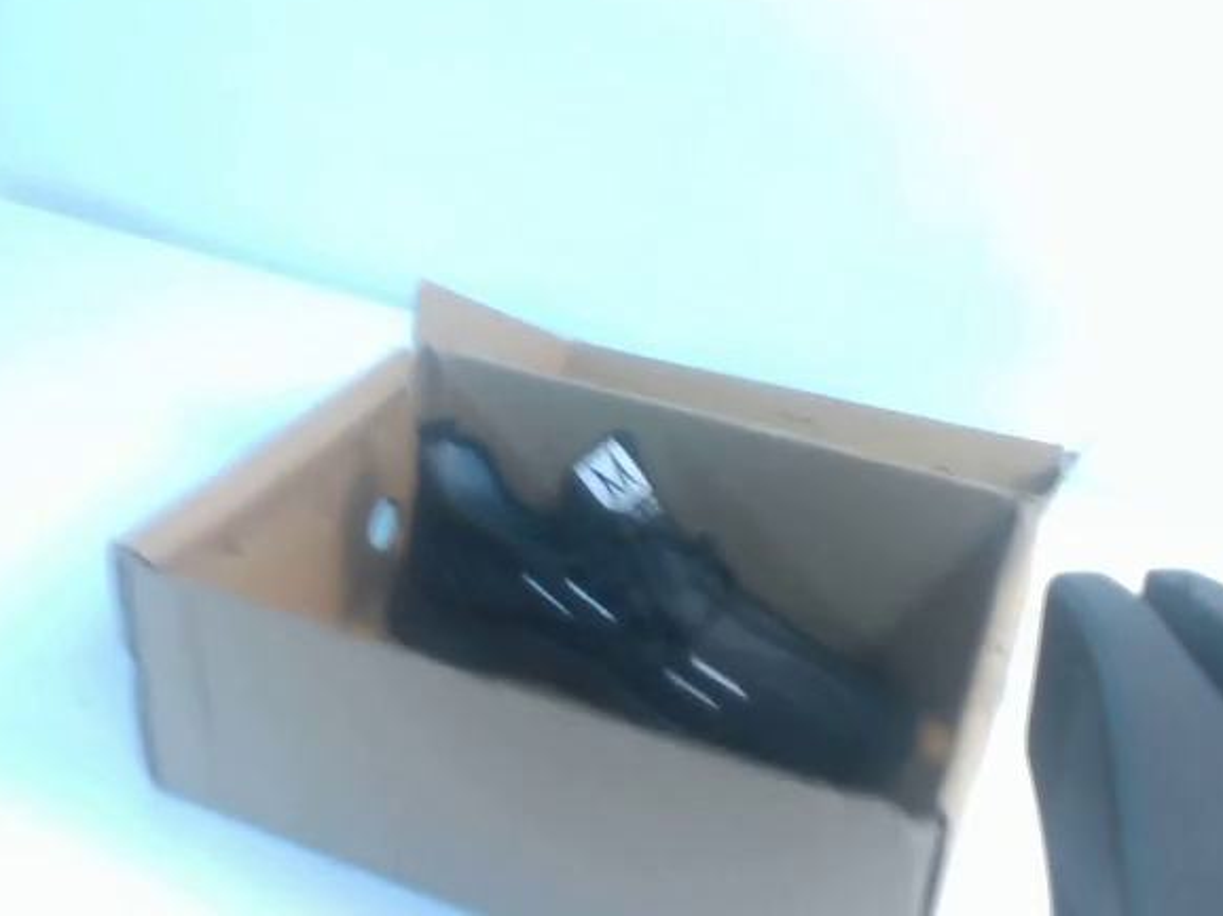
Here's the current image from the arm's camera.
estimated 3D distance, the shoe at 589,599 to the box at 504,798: 129 mm.
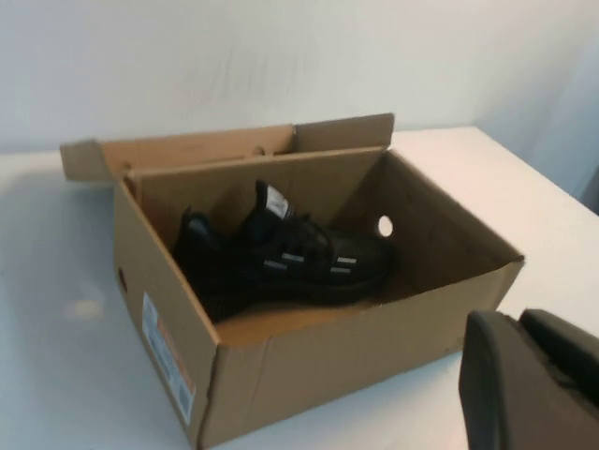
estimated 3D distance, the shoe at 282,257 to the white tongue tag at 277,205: 50 mm.
